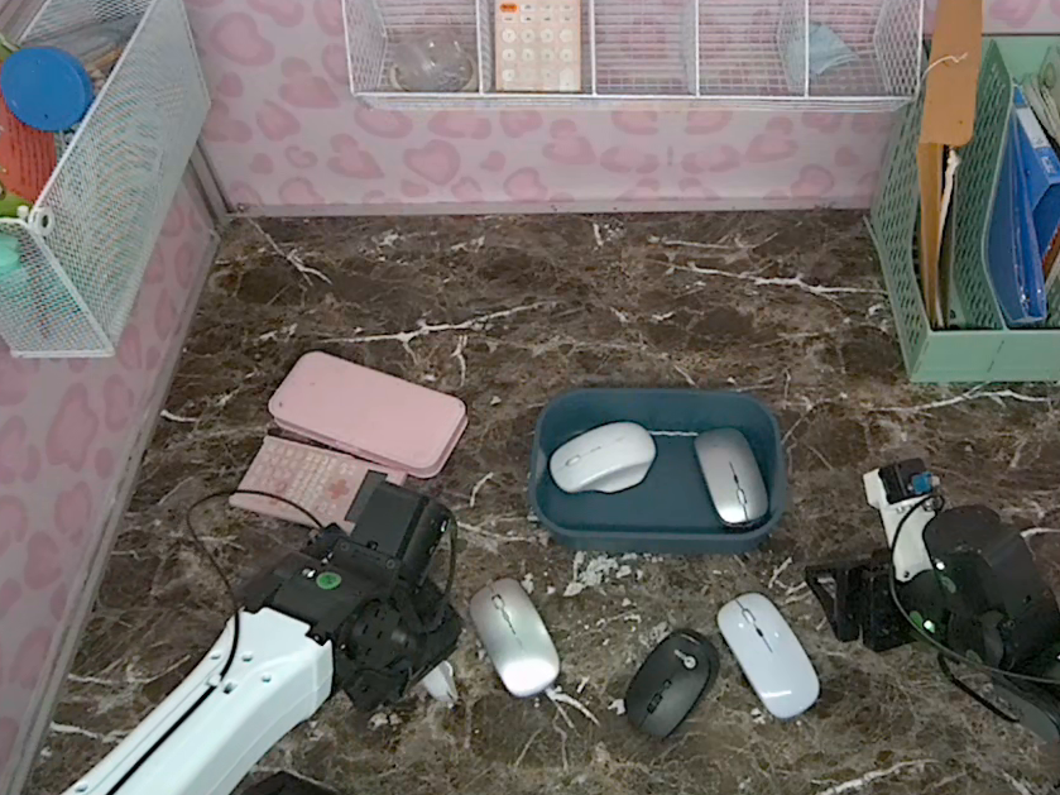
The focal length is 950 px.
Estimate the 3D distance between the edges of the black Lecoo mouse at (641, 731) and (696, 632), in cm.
9.5
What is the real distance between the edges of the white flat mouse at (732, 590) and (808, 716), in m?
0.122
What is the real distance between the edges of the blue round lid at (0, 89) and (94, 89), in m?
0.074
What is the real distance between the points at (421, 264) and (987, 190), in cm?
66.5
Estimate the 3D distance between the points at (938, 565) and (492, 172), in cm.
76.7
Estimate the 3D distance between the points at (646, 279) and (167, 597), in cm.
61.3
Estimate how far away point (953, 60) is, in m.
0.880
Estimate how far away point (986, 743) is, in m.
0.820
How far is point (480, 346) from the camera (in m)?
1.096
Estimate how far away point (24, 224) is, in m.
0.696
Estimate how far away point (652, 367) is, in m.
1.074
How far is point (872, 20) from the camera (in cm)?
102.4
